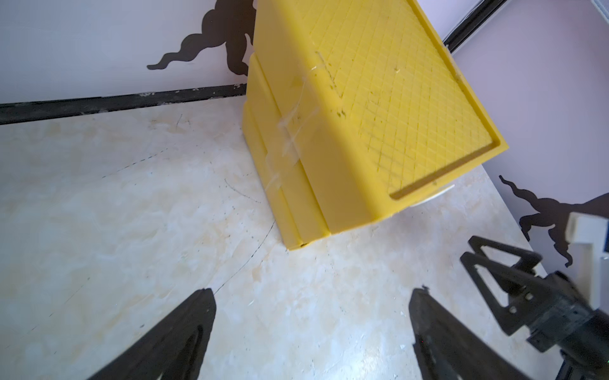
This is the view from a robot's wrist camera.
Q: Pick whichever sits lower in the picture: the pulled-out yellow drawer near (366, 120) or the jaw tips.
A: The jaw tips
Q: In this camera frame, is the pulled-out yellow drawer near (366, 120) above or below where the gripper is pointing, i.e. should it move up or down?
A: up
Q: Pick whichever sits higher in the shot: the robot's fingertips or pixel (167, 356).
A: The robot's fingertips
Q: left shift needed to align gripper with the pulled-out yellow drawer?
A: No
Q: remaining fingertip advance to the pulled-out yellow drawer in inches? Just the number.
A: 3.7
